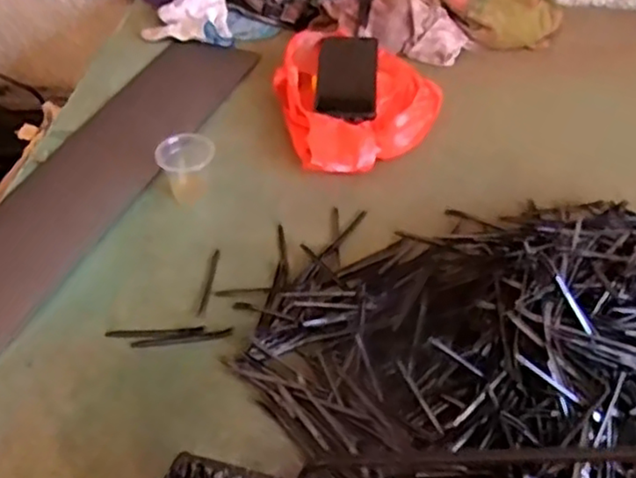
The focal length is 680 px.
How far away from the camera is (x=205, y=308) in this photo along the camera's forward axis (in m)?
0.670

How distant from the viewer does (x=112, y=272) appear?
2.273 feet

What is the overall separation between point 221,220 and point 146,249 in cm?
8.8

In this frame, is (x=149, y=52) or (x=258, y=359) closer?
(x=258, y=359)

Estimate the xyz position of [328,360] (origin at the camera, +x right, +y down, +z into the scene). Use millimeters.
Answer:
(9, 110, 615)

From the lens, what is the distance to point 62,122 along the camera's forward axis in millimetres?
893

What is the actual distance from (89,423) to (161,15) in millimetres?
658

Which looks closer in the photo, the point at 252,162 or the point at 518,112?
the point at 252,162

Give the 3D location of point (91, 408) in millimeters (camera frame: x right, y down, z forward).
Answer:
(-199, 149, 596)

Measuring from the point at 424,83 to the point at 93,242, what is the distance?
17.09 inches

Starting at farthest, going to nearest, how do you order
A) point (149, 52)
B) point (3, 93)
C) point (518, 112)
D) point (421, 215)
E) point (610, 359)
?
point (3, 93) → point (149, 52) → point (518, 112) → point (421, 215) → point (610, 359)

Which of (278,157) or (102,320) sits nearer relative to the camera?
(102,320)

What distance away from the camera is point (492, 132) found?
33.88 inches

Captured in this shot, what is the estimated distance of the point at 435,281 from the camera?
0.631 metres

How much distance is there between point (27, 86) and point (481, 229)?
3.287 feet

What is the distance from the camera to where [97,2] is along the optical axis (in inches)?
47.74

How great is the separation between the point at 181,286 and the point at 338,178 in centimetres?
22.7

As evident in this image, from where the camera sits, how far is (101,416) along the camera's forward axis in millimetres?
590

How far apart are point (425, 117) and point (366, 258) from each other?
0.715ft

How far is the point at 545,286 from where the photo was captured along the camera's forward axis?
543mm

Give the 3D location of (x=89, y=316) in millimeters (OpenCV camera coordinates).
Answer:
(-222, 75, 658)

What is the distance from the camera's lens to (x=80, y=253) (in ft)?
2.360

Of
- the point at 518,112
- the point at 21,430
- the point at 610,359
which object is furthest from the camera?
the point at 518,112
